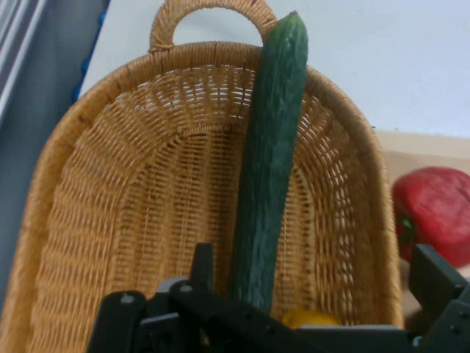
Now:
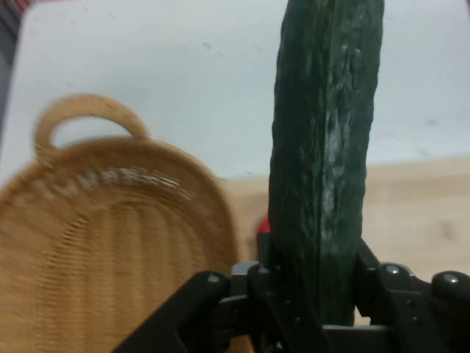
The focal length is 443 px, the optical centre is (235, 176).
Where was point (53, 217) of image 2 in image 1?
[150, 129]
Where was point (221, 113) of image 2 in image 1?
[353, 50]
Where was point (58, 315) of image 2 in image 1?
[138, 241]
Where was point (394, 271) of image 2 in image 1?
on the gripper
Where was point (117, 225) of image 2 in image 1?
[217, 154]
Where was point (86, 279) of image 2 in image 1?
[174, 206]
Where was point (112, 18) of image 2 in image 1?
out of view
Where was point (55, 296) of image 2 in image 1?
[137, 218]
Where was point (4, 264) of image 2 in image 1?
[89, 169]
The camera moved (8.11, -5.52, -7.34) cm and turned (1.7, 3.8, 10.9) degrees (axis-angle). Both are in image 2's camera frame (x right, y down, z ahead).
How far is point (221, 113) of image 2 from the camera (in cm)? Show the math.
Match in image 1: (353, 50)
Lens distortion: small
With the camera's turn undone = (353, 50) rotated by (-1.7, -3.8, -10.9) degrees = (297, 49)
Parallax in x = 297 − 221 = 76 px
Pixels from centre = 297 − 235 = 62 px
Depth = (focal length × move right − pixels from centre × move ahead) ÷ parallax = (443 × 8.11 − 62 × (-7.34)) ÷ 76 = (3592.73 − (-455.08)) ÷ 76 = 4047.81 ÷ 76 = 53.3 cm
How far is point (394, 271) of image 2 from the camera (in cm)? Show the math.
Match in image 1: it moves with the camera, so can't triangulate
Depth by eye ≈ 13.4 cm
